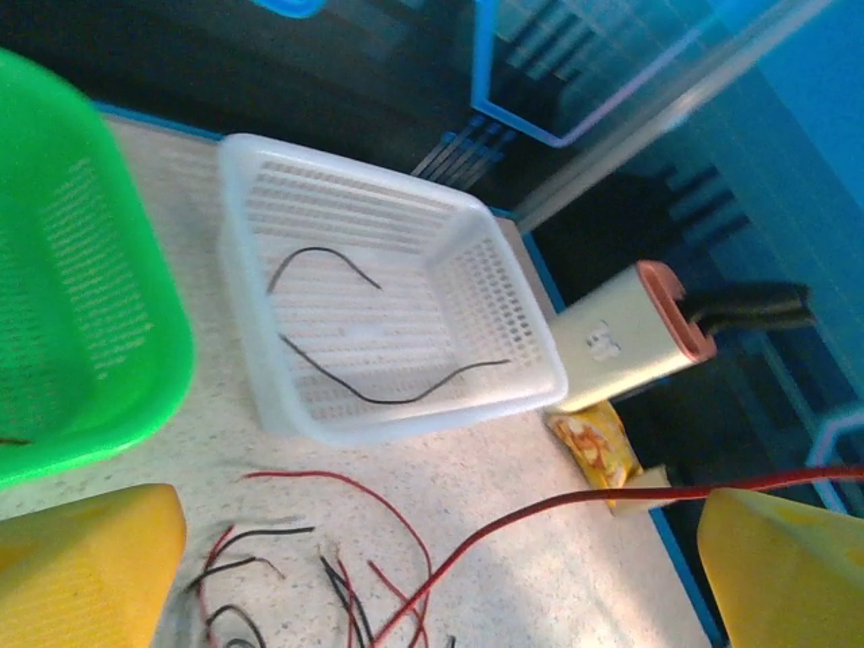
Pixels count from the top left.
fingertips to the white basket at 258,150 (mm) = 400
